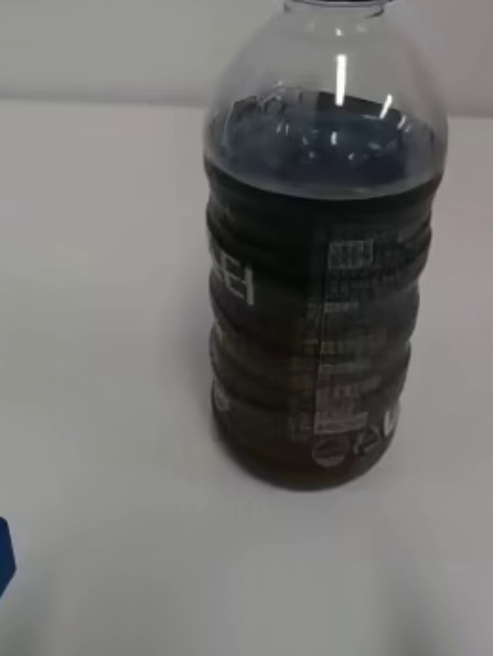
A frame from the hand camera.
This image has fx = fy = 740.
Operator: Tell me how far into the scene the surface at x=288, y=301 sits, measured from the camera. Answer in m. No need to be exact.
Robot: 0.21
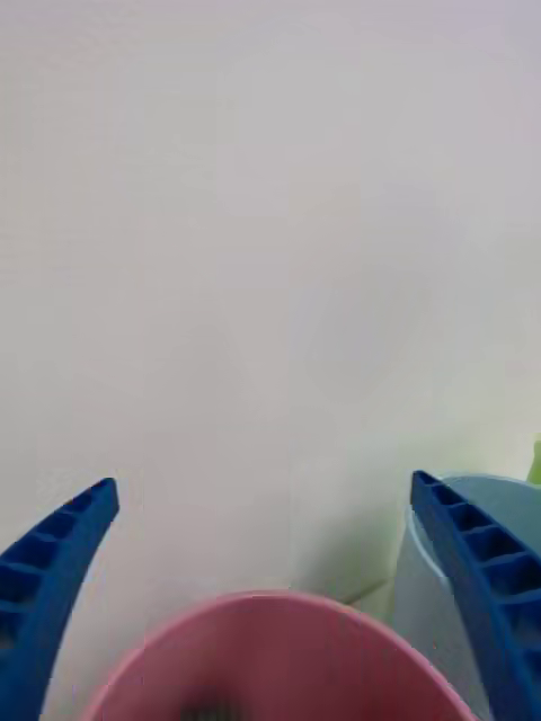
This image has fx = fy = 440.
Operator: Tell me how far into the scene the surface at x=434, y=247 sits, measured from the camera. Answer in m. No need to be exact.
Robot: 0.34
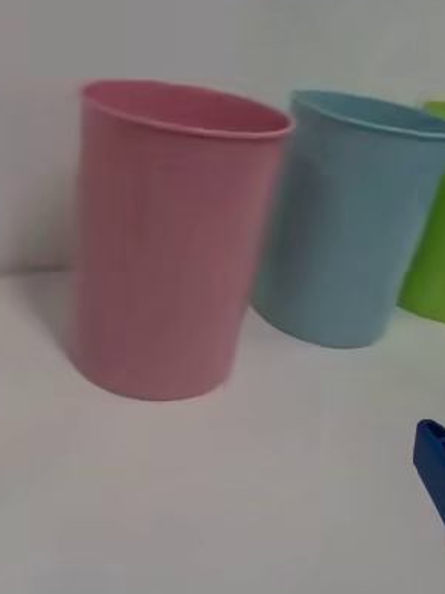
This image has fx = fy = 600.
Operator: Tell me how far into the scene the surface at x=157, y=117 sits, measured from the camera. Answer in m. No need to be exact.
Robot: 0.51
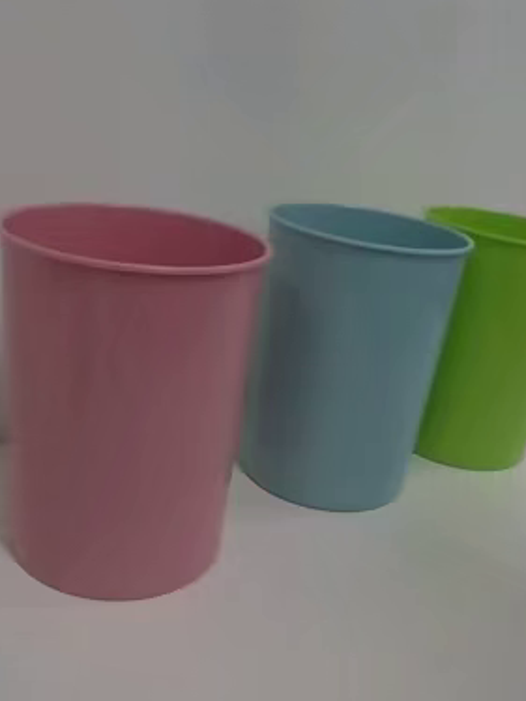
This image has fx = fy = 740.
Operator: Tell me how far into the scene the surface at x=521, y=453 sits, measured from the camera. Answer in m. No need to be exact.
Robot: 0.71
